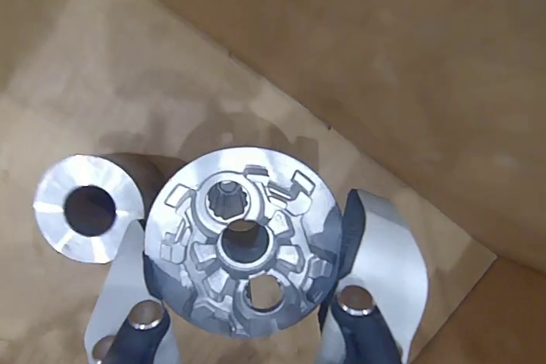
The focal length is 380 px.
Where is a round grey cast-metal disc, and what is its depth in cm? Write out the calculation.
Position in the image: (235, 289)
Opposite edges: (145, 242), (340, 242)
Size in pixels = 340 - 145 = 195 px
True size ~ 5.5 cm
Distance from the camera = focal length * true size / size in pixels = 380 * 5.5 / 195 = 10.7 cm
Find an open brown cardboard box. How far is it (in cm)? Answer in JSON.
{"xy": [319, 27], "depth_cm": 8.7}
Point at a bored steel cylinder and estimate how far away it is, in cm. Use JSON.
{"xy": [85, 208], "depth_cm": 13.6}
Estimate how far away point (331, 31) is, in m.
0.09
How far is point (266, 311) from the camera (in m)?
0.11
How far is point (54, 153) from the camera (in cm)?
17.5
